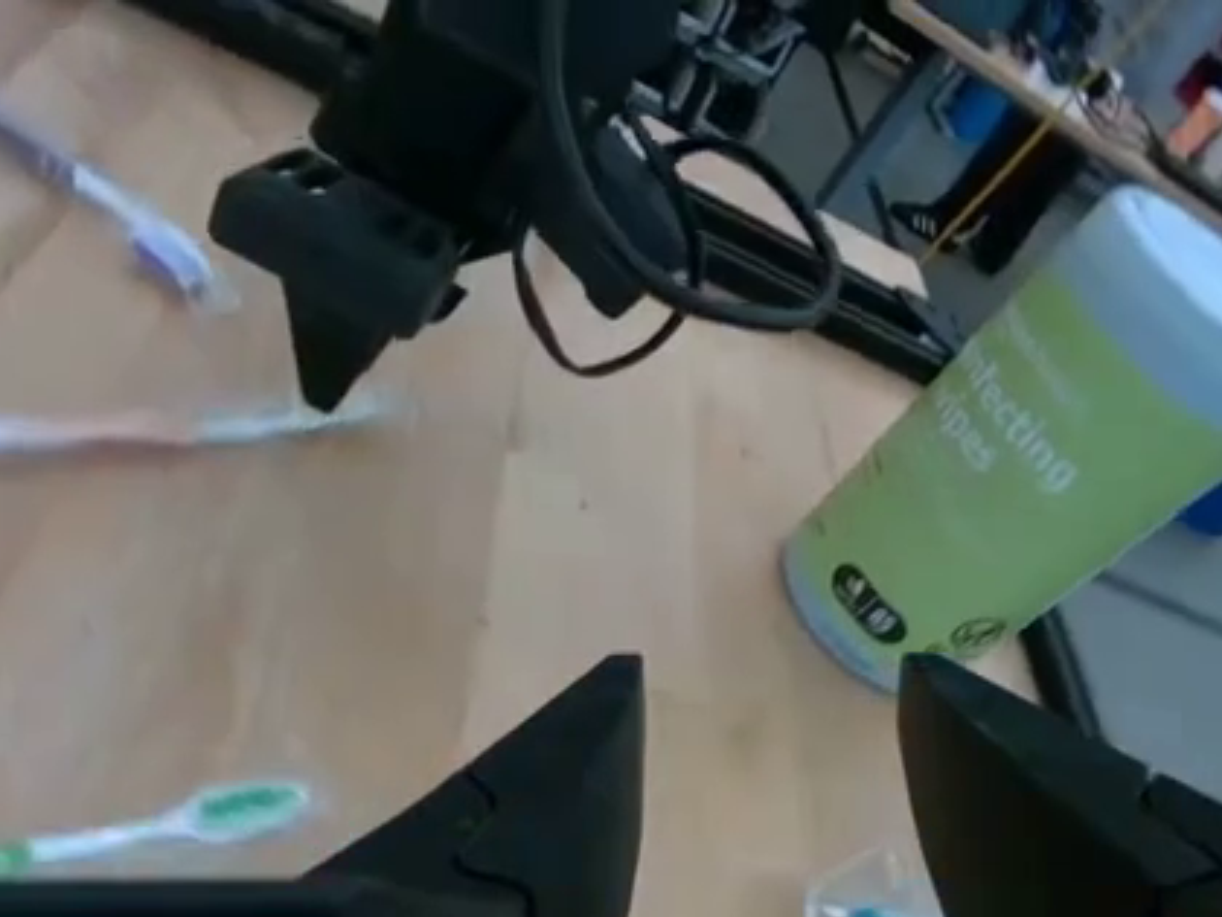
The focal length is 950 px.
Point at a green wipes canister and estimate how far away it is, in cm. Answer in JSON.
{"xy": [1150, 365], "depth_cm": 31.1}
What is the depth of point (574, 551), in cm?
38.9
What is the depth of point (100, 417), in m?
0.313
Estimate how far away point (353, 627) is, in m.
0.316
